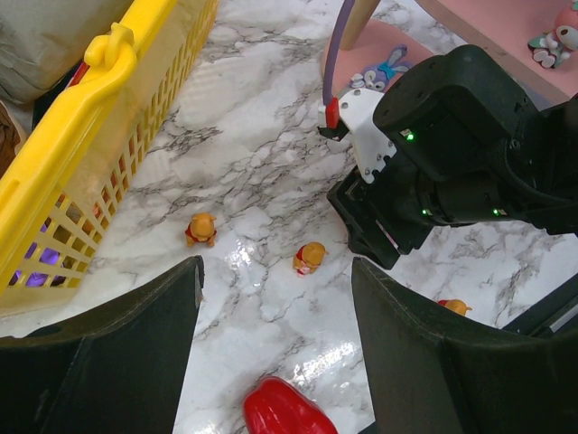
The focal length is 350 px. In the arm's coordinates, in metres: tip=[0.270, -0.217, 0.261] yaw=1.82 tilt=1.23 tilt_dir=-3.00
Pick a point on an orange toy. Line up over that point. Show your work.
Orange toy: pixel (201, 231)
Where the gripper would land: (216, 315)
Offset right in the picture ~ -0.023 m
Offset up in the picture ~ 0.075 m
Picture right, in the arm's axes = (cos(yaw), sin(yaw)) = (cos(1.82), sin(1.82)) = (-0.247, 0.969)
Picture up, in the arm's axes = (-sin(yaw), cos(yaw)) = (-0.969, -0.247)
Move = offset right * picture right + offset up * picture up = -0.023 * (-0.247, 0.969) + 0.075 * (-0.969, -0.247) = (-0.067, -0.041) m
Goal = tip + move = (0.270, -0.217) + (-0.067, -0.041) = (0.203, -0.258) m
Distance to move = sqrt((-0.067)**2 + (-0.041)**2) = 0.079 m
Already lined up (within 0.02 m)? 0.079 >= 0.02, so no
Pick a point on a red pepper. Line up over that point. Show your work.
Red pepper: pixel (275, 409)
Where the gripper would land: (216, 315)
Offset right in the picture ~ 0.053 m
Offset up in the picture ~ -0.085 m
Picture right, in the arm's axes = (cos(yaw), sin(yaw)) = (cos(1.82), sin(1.82)) = (-0.247, 0.969)
Picture up, in the arm's axes = (-sin(yaw), cos(yaw)) = (-0.969, -0.247)
Move = offset right * picture right + offset up * picture up = 0.053 * (-0.247, 0.969) + (-0.085) * (-0.969, -0.247) = (0.069, 0.072) m
Goal = tip + move = (0.270, -0.217) + (0.069, 0.072) = (0.339, -0.145) m
Distance to move = sqrt(0.069**2 + 0.072**2) = 0.100 m
Already lined up (within 0.02 m)? 0.100 >= 0.02, so no
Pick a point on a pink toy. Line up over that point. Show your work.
Pink toy: pixel (553, 47)
Where the gripper would land: (216, 315)
Offset right in the picture ~ 0.261 m
Offset up in the picture ~ 0.220 m
Picture right, in the arm's axes = (cos(yaw), sin(yaw)) = (cos(1.82), sin(1.82)) = (-0.247, 0.969)
Picture up, in the arm's axes = (-sin(yaw), cos(yaw)) = (-0.969, -0.247)
Move = offset right * picture right + offset up * picture up = 0.261 * (-0.247, 0.969) + 0.220 * (-0.969, -0.247) = (-0.278, 0.199) m
Goal = tip + move = (0.270, -0.217) + (-0.278, 0.199) = (-0.008, -0.018) m
Distance to move = sqrt((-0.278)**2 + 0.199**2) = 0.342 m
Already lined up (within 0.02 m)? 0.342 >= 0.02, so no
